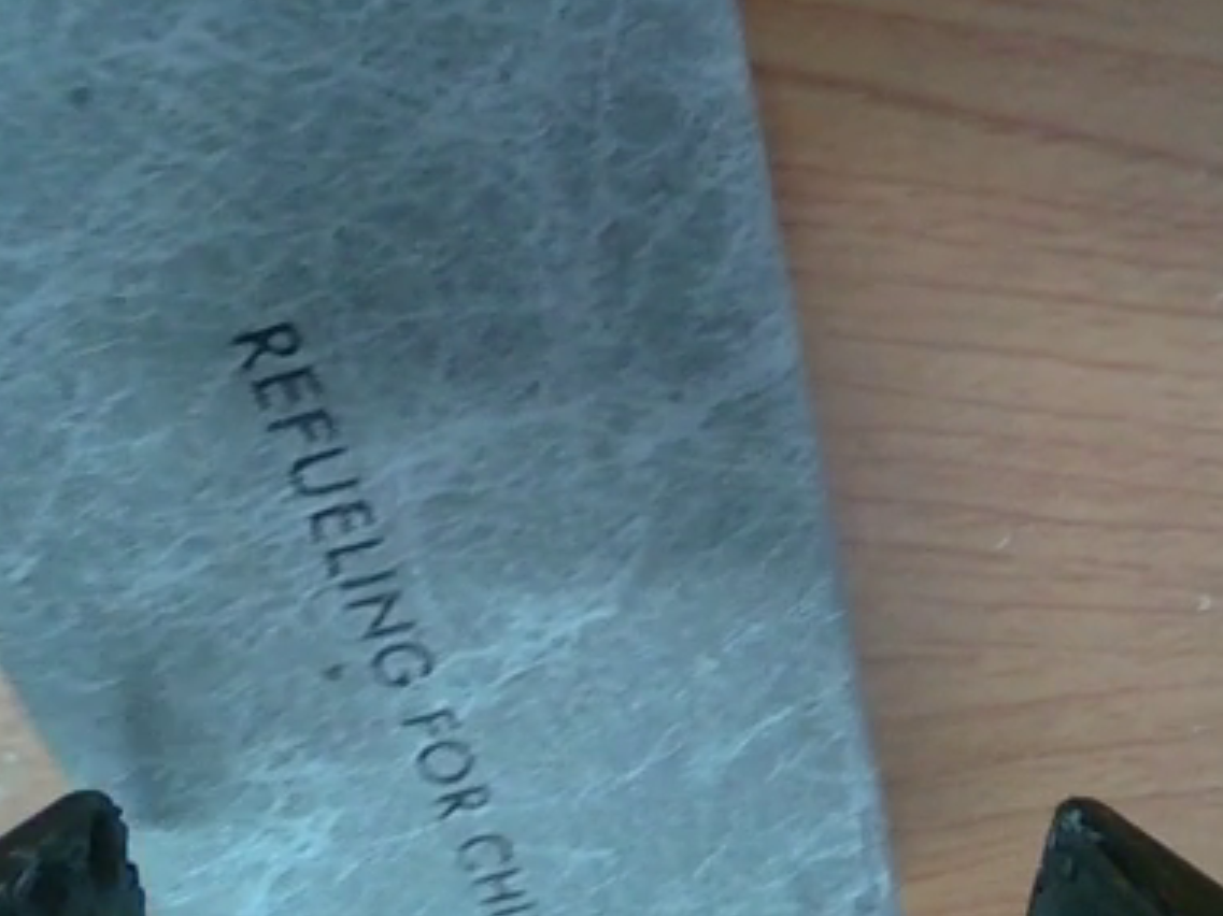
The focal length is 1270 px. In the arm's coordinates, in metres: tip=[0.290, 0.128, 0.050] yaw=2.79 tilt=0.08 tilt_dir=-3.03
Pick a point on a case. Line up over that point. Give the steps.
Case: pixel (343, 291)
Where the gripper would land: (576, 767)
Gap right in the picture ≈ -0.014 m
Gap up in the picture ≈ 0.042 m
Picture right, in the arm's axes = (cos(yaw), sin(yaw)) = (cos(2.79), sin(2.79)) = (-0.939, 0.344)
Picture up, in the arm's axes = (-sin(yaw), cos(yaw)) = (-0.344, -0.939)
Move = gap right × picture right + gap up × picture up = -0.014 × (-0.939, 0.344) + 0.042 × (-0.344, -0.939) = (-0.001, -0.044) m
Target = tip + move = (0.290, 0.128) + (-0.001, -0.044) = (0.289, 0.084) m
Distance to move = √((-0.001)² + (-0.044)²) = 0.044 m
Lined up before moving (within 0.02 m)? 0.044 ≥ 0.02, so no
